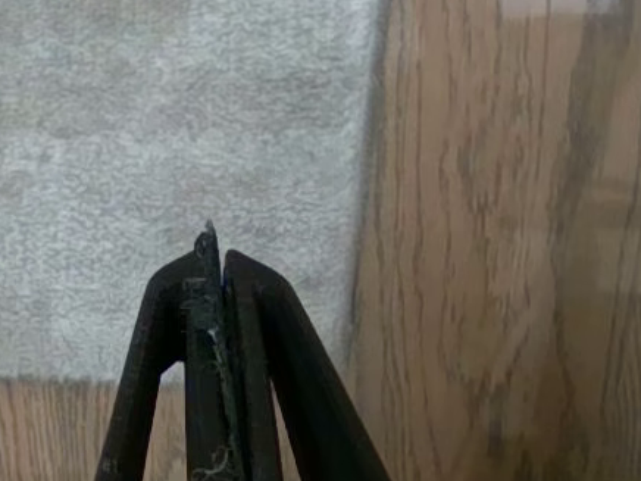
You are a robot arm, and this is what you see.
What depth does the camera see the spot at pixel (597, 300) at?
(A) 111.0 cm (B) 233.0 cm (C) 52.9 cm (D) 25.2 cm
C
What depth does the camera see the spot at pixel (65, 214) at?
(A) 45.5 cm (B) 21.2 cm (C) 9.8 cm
A
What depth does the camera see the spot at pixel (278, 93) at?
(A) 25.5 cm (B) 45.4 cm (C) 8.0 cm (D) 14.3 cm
B
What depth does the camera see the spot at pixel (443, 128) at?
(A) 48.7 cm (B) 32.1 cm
A
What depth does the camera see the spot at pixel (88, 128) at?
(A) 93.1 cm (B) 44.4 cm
B
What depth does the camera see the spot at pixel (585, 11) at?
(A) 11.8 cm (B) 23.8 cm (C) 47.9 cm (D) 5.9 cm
C
